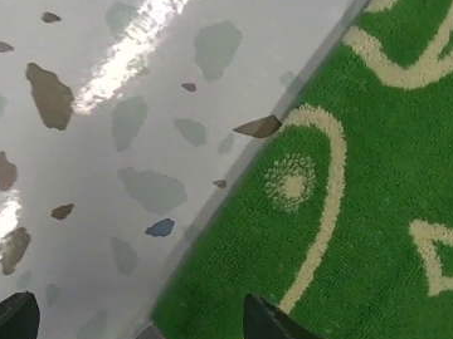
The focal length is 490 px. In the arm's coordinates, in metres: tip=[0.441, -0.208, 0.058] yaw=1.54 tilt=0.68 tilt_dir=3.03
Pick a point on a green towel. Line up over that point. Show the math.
Green towel: pixel (393, 217)
Where the gripper would land: (135, 265)
Offset right in the image: about 0.101 m
Offset up in the image: about 0.019 m
Image right, in the arm's axes = (cos(yaw), sin(yaw)) = (cos(1.54), sin(1.54)) = (0.031, 1.000)
Image up, in the arm's axes = (-sin(yaw), cos(yaw)) = (-1.000, 0.031)
Move = offset right * image right + offset up * image up = 0.101 * (0.031, 1.000) + 0.019 * (-1.000, 0.031) = (-0.016, 0.102) m
Goal = tip + move = (0.441, -0.208) + (-0.016, 0.102) = (0.425, -0.106) m
Length of the move = sqrt((-0.016)^2 + 0.102^2) = 0.103 m
Lined up before moving (within 0.02 m)? 0.103 >= 0.02, so no
